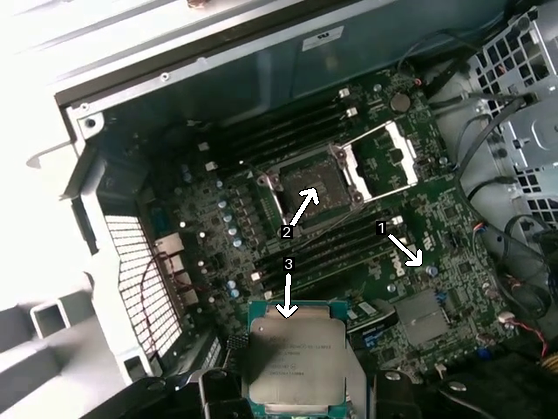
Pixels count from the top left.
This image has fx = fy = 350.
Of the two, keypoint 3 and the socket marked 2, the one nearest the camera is keypoint 3.
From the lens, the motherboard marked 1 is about 13.8 inches away.
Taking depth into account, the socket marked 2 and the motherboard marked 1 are 5.2 inches apart.
